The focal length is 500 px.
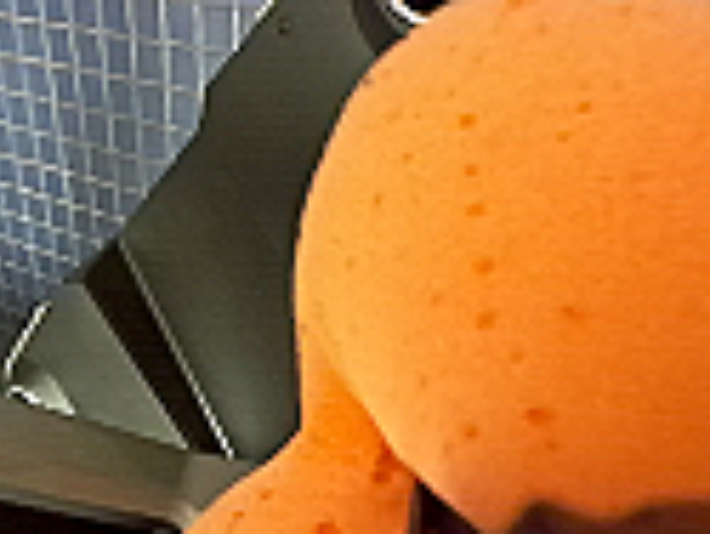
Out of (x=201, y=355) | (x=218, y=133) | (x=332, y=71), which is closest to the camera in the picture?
(x=332, y=71)

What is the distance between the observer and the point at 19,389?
51.0 cm

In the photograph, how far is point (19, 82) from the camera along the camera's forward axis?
2.503ft

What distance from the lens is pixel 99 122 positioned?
720 millimetres

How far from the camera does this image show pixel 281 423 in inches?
15.04

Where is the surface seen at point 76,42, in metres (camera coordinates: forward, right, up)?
(0.686, -0.371, 0.301)

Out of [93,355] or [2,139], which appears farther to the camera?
[2,139]

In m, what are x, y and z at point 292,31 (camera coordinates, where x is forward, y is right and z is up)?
(0.265, -0.033, 0.125)

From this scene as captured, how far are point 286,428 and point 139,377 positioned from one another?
13.8 cm

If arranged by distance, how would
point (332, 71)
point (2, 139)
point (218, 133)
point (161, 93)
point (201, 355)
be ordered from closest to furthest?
point (332, 71) < point (218, 133) < point (201, 355) < point (161, 93) < point (2, 139)

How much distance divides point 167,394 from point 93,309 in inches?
3.70

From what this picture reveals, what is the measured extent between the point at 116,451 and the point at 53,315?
0.26m

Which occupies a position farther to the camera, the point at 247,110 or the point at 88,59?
the point at 88,59

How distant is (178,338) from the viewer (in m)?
0.43

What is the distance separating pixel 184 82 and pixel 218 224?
1.132ft

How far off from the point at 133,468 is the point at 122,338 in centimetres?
20.5

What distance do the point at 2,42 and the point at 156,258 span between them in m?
0.57

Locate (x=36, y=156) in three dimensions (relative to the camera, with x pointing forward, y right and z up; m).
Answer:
(0.804, -0.496, 0.173)

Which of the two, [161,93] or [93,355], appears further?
[161,93]

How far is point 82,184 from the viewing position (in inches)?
30.81

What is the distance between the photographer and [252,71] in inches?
11.36

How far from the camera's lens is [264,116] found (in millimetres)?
294

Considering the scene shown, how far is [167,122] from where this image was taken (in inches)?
26.19
